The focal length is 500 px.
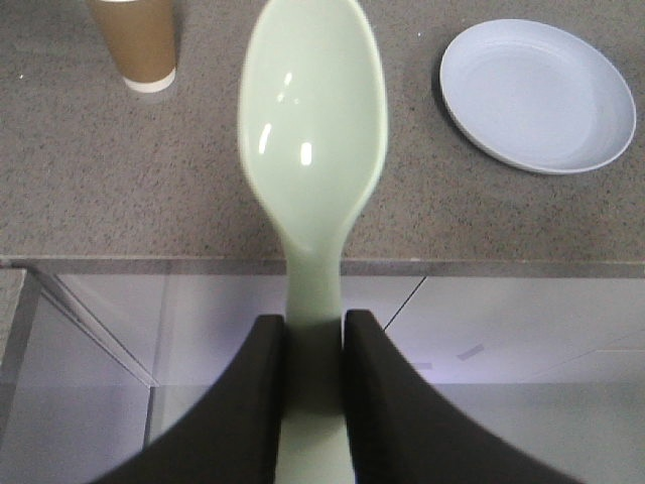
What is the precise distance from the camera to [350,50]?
0.14 m

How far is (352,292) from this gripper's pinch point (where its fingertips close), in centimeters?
46.1

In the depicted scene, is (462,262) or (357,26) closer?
(357,26)

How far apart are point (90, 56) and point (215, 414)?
0.60 metres

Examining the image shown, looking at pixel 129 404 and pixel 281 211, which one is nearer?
pixel 281 211

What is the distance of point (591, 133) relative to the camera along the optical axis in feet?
1.88

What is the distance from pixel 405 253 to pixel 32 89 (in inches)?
17.23

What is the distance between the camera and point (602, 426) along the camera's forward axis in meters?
1.20

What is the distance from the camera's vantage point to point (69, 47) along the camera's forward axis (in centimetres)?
58.4

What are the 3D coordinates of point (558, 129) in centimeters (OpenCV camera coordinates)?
(27.9, -10.4, 57.3)

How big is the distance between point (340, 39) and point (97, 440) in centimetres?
77.3

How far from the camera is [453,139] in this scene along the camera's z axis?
1.853 ft

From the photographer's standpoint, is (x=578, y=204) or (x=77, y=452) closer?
(x=578, y=204)

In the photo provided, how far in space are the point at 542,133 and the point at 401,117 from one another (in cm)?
15.8

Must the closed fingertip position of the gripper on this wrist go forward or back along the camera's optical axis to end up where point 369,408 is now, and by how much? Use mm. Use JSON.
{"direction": "back", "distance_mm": 38}

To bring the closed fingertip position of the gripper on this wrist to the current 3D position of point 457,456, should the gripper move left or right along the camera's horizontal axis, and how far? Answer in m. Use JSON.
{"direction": "right", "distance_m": 0.018}

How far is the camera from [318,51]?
0.504 ft

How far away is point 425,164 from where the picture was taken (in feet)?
1.79

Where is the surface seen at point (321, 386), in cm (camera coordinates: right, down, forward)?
(0.2, 3.7, 11.2)

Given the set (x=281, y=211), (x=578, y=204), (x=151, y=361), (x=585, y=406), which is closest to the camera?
(x=281, y=211)

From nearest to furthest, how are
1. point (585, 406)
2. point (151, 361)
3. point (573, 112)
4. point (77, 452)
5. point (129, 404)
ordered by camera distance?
1. point (573, 112)
2. point (77, 452)
3. point (151, 361)
4. point (129, 404)
5. point (585, 406)

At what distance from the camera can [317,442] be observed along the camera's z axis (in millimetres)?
110

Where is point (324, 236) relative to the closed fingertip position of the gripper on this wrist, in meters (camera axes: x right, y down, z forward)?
(0.003, -0.026, 0.009)

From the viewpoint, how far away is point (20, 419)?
478mm

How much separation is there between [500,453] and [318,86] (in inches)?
4.28

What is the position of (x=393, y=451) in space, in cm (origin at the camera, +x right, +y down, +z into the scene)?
(1.0, 3.0, 6.6)

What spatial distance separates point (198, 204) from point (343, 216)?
390 millimetres
